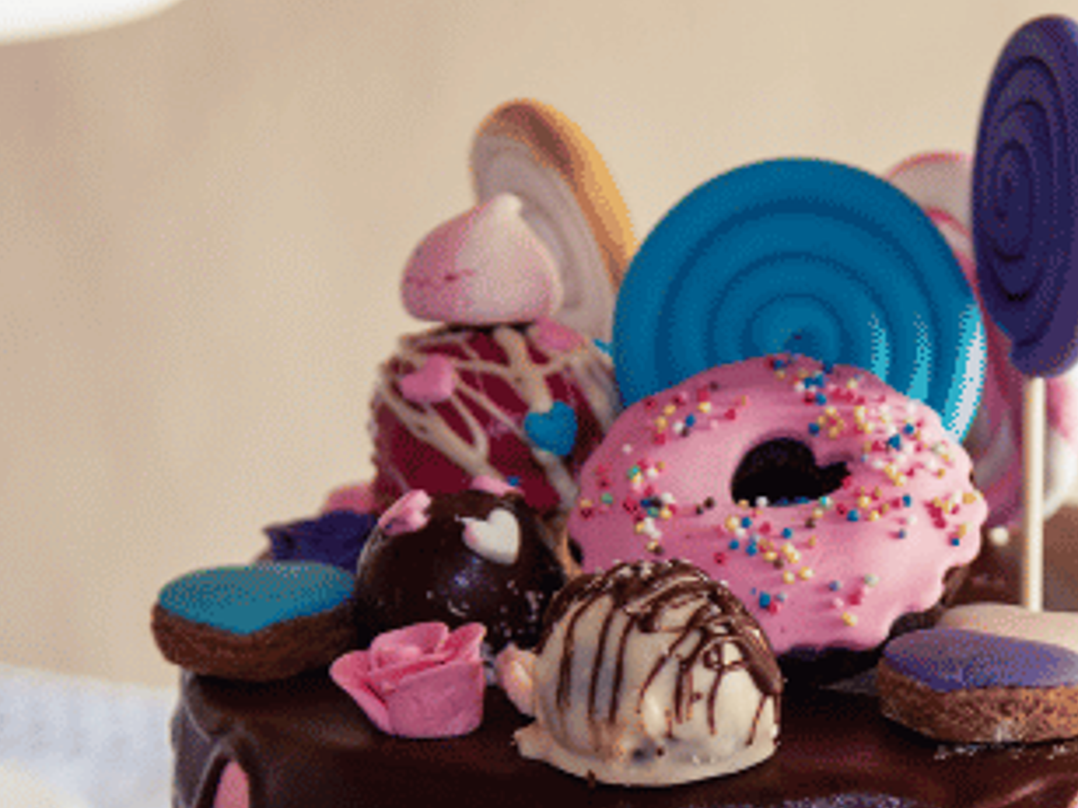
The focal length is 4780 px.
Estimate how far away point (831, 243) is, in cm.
80.6
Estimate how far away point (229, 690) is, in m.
0.78
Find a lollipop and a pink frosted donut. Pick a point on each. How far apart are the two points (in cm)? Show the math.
Lollipop: pixel (1044, 222), depth ~ 77.4 cm
Pink frosted donut: pixel (789, 498), depth ~ 78.9 cm
Offset in the image plane ~ 6.1 cm
Depth offset = 78.9 - 77.4 = 1.5 cm
Distance = sqrt(offset in the image plane**2 + depth offset**2) = sqrt(6.1**2 + 1.5**2) = 6.3 cm
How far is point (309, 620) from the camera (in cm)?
78.1
